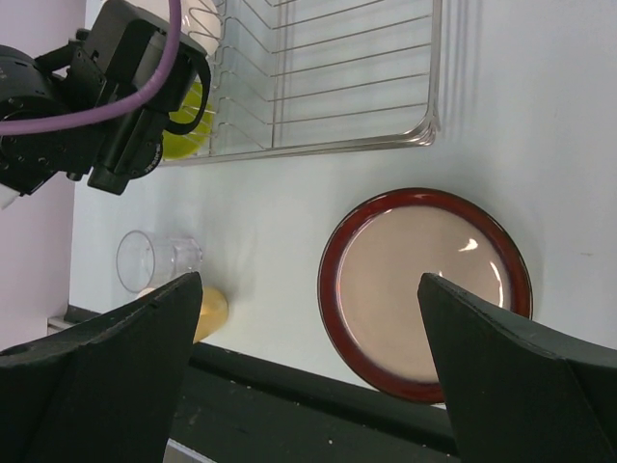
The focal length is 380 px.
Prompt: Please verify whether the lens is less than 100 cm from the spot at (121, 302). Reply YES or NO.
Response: YES

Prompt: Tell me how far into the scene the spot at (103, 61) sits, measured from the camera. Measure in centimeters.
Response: The depth is 25.1 cm.

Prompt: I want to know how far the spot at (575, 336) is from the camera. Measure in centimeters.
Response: Depth: 31.3 cm.

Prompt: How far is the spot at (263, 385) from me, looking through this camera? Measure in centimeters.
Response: That's 48.6 cm.

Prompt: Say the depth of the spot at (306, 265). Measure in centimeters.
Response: The camera is 45.7 cm from the spot at (306, 265).

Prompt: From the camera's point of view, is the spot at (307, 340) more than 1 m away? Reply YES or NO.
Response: NO

